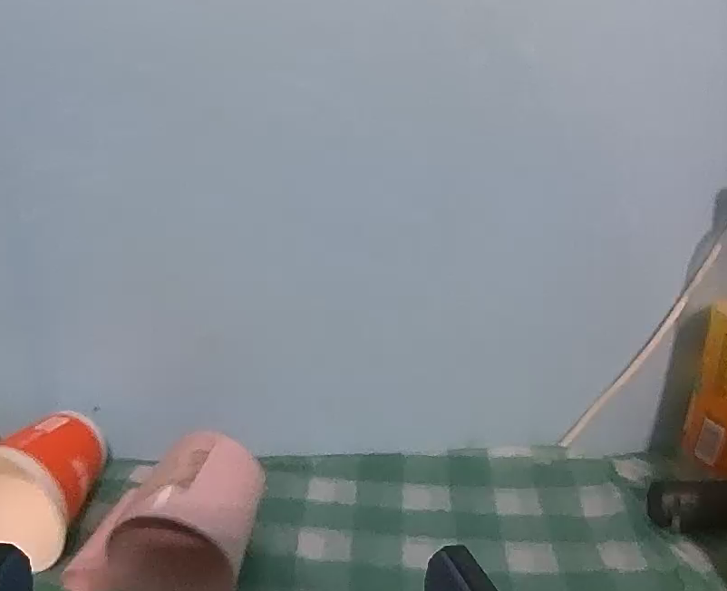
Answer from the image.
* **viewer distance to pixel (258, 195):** 36 centimeters
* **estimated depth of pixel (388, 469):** 41 centimeters
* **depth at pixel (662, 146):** 37 centimeters
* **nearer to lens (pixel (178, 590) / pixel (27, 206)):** pixel (178, 590)
